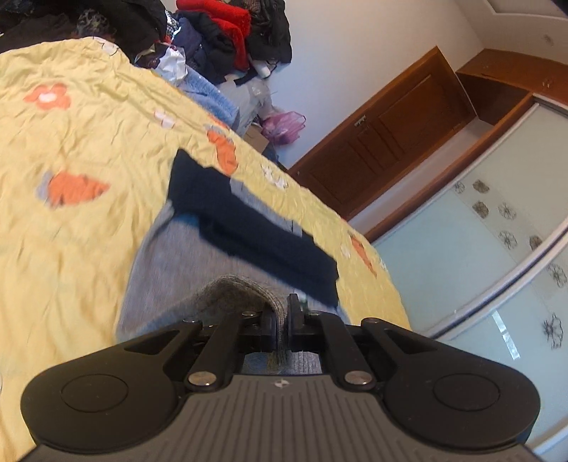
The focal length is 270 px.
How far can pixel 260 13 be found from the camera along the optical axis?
131.3cm

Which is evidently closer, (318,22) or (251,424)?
(251,424)

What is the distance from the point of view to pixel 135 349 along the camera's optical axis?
0.07 m

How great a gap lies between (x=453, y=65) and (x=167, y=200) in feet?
9.66

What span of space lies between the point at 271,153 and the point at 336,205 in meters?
1.03

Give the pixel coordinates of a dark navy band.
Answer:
(249,227)

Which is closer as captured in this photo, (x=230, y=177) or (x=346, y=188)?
(x=230, y=177)

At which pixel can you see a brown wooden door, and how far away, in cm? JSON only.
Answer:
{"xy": [391, 142], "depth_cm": 239.4}

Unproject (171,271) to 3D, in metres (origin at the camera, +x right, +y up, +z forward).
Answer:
(-0.125, -0.040, 0.284)

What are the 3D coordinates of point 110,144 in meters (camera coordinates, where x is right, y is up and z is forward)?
(-0.250, 0.134, 0.314)

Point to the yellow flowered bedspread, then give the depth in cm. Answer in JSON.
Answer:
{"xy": [82, 142], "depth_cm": 27.2}

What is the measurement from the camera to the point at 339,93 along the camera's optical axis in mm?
2147

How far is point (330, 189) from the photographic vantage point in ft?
8.92

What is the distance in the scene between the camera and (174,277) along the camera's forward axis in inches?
11.13

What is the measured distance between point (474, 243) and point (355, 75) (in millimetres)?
1801

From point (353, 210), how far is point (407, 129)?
1084 mm

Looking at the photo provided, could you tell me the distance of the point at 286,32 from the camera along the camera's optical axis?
170.0 centimetres

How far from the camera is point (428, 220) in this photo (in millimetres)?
1419

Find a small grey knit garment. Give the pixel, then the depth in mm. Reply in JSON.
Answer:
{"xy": [185, 263], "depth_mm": 308}

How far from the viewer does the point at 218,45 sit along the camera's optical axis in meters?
1.26

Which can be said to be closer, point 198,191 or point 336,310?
point 198,191
